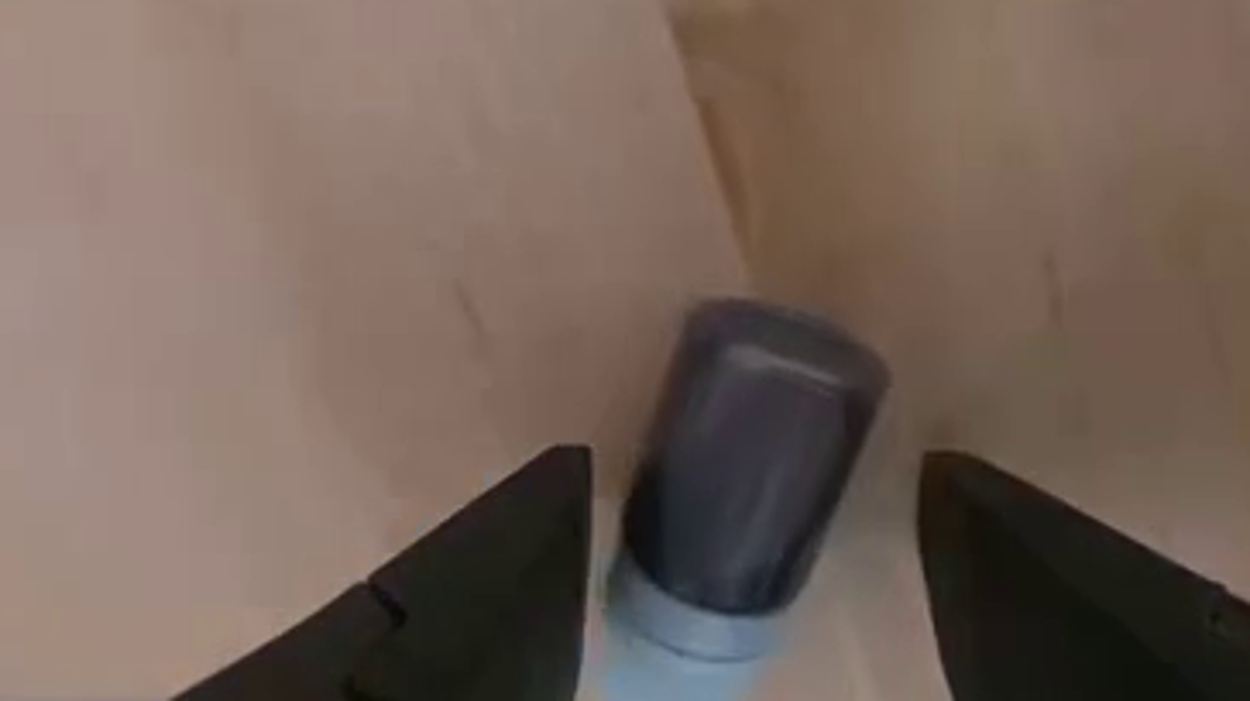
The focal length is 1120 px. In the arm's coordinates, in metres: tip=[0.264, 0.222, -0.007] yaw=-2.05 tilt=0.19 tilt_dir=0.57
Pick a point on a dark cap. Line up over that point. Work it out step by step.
Dark cap: pixel (746, 493)
Where the gripper would land: (782, 489)
Gap right in the image ≈ -0.002 m
Gap up in the image ≈ 0.004 m
Image right, in the arm's axes = (cos(yaw), sin(yaw)) = (cos(-2.05), sin(-2.05)) = (-0.461, -0.887)
Image up, in the arm's axes = (-sin(yaw), cos(yaw)) = (0.887, -0.461)
Move = gap right × image right + gap up × image up = -0.002 × (-0.461, -0.887) + 0.004 × (0.887, -0.461) = (0.004, 0.000) m
Target = tip + move = (0.264, 0.222) + (0.004, 0.000) = (0.268, 0.222) m
Distance to move = √(0.004² + 0.000²) = 0.004 m
Lined up to begin with (within 0.02 m)? 0.004 < 0.02, so yes
